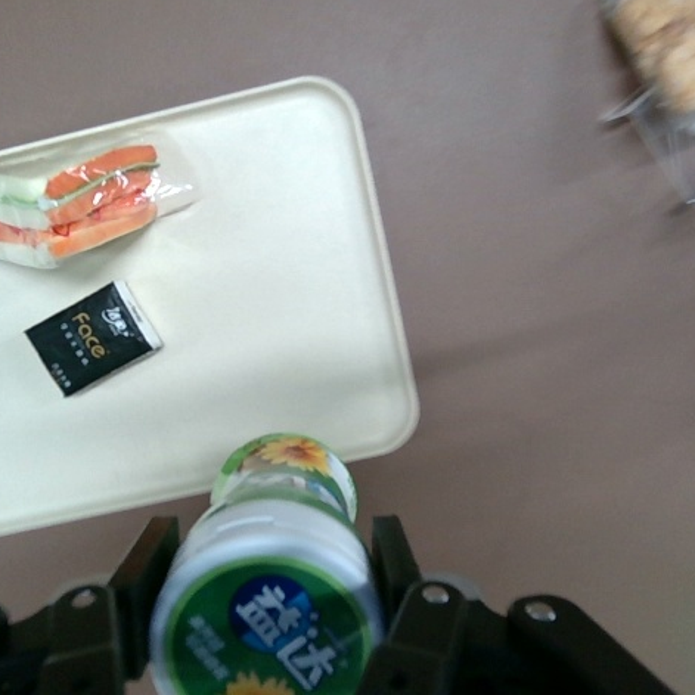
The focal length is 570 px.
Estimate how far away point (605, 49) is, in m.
0.379
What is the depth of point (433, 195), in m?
0.398
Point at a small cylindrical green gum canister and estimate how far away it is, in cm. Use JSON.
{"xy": [267, 607], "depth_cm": 12.2}
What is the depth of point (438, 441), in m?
0.428
